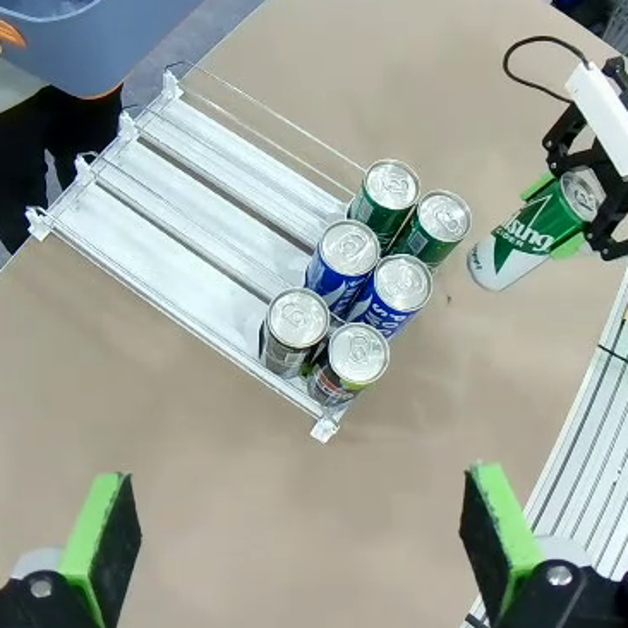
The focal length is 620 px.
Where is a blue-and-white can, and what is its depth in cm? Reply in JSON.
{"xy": [345, 256], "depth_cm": 50.8}
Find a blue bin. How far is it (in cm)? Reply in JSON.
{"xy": [83, 43], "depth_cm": 40.3}
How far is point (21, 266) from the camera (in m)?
0.61
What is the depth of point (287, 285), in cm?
63.6
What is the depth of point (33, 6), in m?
0.46
